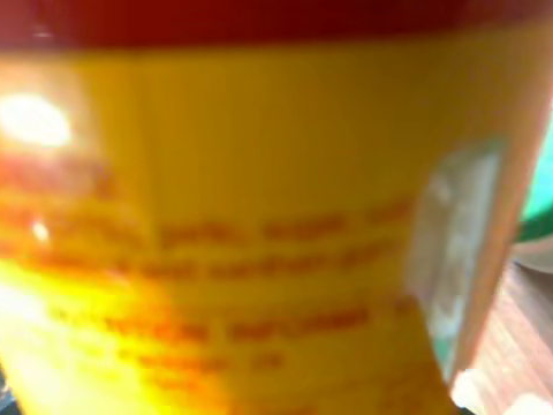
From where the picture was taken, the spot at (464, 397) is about 248 millimetres away.
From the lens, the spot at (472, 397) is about 245 millimetres away.
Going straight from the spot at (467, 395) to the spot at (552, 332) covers 63 millimetres.
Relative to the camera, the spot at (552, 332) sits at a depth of 229 millimetres.
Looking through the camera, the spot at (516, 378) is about 232 millimetres away.
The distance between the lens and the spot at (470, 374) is 251 millimetres.
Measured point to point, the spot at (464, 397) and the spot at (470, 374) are 15 millimetres apart.
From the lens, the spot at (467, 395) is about 247 millimetres away.
